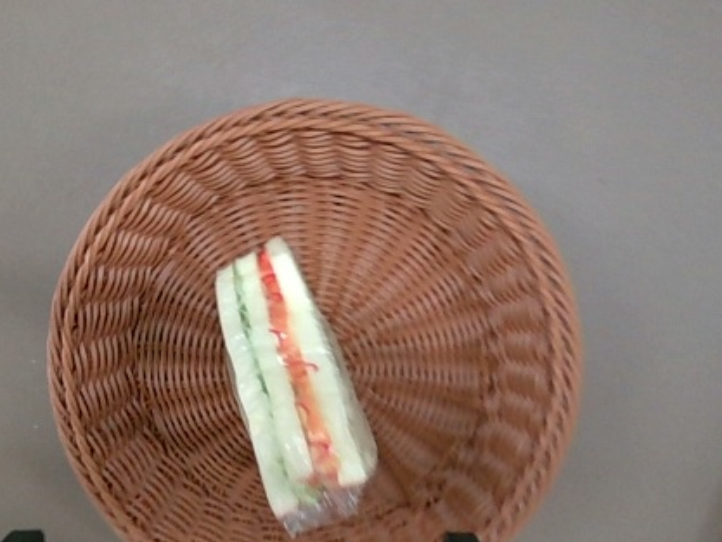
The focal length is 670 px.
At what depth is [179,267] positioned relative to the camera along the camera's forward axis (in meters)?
0.398

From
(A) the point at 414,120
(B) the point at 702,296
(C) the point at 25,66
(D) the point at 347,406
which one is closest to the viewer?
(D) the point at 347,406

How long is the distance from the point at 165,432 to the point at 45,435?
8.4 centimetres

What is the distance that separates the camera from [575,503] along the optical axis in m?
0.438

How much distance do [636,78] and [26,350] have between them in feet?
1.336

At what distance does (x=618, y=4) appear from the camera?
41.3 cm

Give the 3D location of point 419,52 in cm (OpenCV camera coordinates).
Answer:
(3.3, -12.7, 40.9)

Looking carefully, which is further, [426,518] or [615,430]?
[615,430]

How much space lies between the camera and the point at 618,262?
42.6 centimetres

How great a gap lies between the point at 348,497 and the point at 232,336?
0.106 m

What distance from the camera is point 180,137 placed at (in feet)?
1.145

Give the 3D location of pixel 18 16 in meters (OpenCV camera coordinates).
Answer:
(-0.204, -0.151, 0.394)

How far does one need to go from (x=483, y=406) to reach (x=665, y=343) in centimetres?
12.2

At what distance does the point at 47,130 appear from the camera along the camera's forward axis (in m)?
0.400

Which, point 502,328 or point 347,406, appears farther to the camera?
point 502,328

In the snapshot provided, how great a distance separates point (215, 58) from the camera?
403 mm

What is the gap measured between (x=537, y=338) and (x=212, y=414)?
0.198 m

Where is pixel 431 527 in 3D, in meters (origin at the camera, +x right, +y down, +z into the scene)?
(0.043, 0.154, 0.397)

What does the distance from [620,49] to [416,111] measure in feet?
0.401

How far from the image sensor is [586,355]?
0.430m

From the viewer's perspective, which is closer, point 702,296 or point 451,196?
point 451,196

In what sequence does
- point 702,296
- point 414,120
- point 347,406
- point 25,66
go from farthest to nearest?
point 702,296, point 25,66, point 414,120, point 347,406

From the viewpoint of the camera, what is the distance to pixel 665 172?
42.3cm
